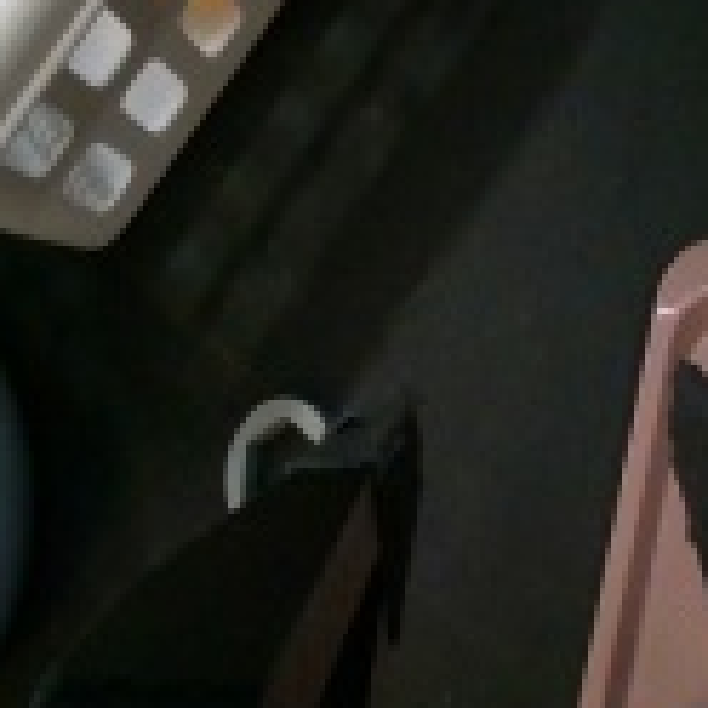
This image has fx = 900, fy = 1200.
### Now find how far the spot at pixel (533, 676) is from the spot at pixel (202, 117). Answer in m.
0.170 metres.

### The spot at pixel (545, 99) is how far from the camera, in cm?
27.1 centimetres.

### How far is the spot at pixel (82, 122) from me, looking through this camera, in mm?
256 millimetres.

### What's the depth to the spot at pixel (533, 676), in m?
0.247 metres.

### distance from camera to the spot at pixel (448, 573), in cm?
26.0 centimetres.

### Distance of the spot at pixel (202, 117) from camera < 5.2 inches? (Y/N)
N.

